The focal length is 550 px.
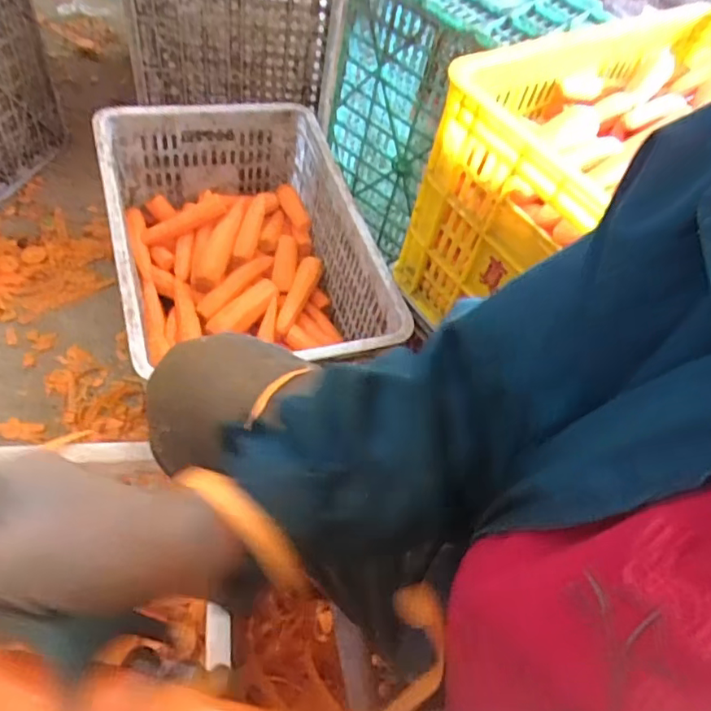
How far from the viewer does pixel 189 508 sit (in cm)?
25.3

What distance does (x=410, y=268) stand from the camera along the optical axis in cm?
75.3

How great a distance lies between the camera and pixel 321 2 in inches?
42.68

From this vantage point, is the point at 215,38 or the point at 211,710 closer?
the point at 211,710

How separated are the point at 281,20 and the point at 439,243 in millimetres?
732

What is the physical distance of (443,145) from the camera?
61.2cm

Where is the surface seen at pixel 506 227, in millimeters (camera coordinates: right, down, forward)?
(154, -131, 568)

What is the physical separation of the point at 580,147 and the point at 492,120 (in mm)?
136

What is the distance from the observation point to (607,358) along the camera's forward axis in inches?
9.01

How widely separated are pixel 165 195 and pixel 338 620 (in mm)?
905

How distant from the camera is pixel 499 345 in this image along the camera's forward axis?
28.3 centimetres

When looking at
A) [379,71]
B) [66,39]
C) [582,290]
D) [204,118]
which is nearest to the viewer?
[582,290]

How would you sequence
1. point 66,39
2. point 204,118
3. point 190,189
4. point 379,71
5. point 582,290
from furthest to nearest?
point 66,39 → point 190,189 → point 204,118 → point 379,71 → point 582,290

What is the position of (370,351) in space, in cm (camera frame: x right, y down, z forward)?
(1.9, -0.5, 71.2)

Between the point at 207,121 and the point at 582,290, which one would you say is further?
the point at 207,121

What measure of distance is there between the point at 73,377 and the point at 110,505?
0.789 metres

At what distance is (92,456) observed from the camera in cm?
52.2

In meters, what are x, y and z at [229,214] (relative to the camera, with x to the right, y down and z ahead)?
(-0.237, -0.265, 1.040)

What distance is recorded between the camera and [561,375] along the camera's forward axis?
251 millimetres

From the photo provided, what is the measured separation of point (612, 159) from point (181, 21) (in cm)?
92.5

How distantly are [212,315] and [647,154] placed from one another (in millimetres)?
813

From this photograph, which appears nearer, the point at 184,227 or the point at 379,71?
the point at 379,71

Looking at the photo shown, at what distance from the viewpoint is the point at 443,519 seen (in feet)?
0.928
